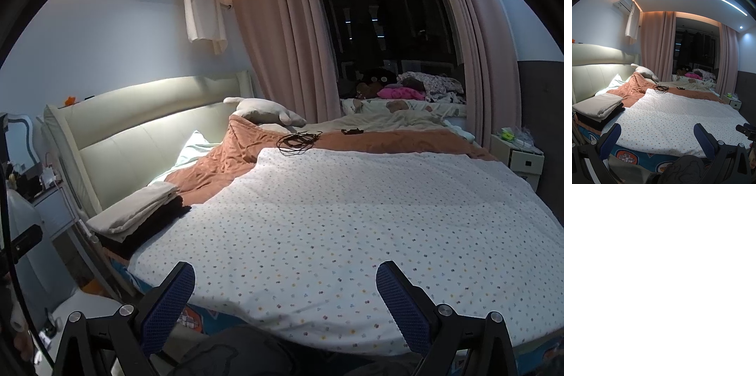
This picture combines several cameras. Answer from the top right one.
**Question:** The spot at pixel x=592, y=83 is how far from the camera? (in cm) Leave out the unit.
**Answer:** 68.6

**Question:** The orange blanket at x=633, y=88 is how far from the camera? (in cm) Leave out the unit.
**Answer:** 113.7

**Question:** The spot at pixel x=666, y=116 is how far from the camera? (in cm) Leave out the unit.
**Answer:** 64.8

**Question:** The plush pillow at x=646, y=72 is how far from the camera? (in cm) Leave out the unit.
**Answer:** 136.4

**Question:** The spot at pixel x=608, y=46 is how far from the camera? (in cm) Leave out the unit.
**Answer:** 103.6

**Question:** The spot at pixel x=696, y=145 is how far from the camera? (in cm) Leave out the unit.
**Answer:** 36.9

